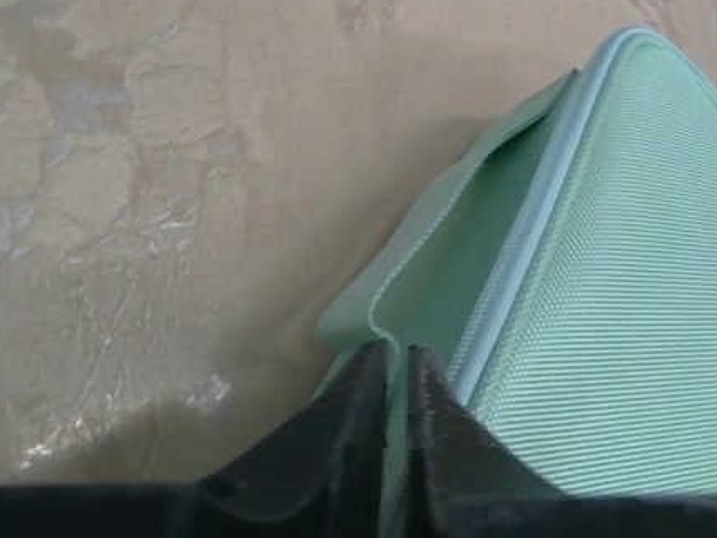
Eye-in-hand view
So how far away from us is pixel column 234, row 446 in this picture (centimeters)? Estimated at 21.1cm.
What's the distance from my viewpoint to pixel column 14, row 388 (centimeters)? It's 18.6cm away.
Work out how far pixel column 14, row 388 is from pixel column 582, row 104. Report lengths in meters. Estimated: 0.172m.
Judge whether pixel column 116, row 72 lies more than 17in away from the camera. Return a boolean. False
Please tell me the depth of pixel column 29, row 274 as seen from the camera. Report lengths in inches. Looks like 7.6in.
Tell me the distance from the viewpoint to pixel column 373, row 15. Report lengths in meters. About 0.283m from the camera.
